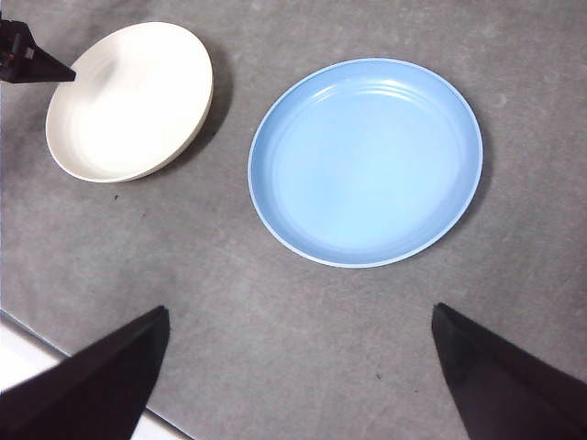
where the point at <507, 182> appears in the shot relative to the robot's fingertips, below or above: above
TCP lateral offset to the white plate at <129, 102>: 195 millimetres to the left
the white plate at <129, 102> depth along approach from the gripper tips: 385 millimetres
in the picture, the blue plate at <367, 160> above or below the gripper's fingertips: above
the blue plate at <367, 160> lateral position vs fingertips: 60 millimetres to the right
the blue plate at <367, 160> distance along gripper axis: 266 millimetres
